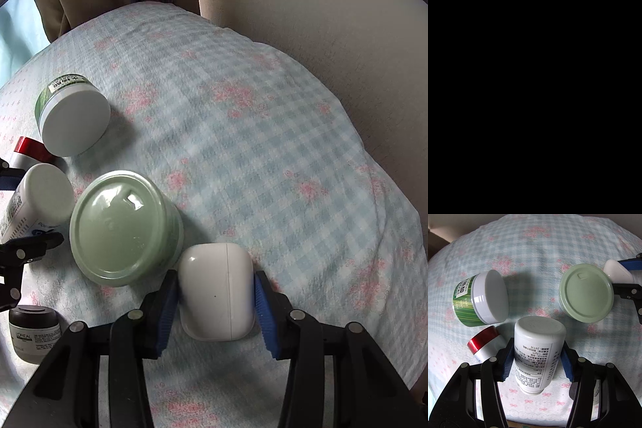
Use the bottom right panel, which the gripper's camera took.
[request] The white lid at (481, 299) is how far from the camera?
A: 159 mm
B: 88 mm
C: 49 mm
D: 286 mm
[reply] B
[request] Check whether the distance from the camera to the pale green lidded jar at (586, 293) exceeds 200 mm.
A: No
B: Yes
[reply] A
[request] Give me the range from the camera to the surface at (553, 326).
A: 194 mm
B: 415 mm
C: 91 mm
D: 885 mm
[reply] C
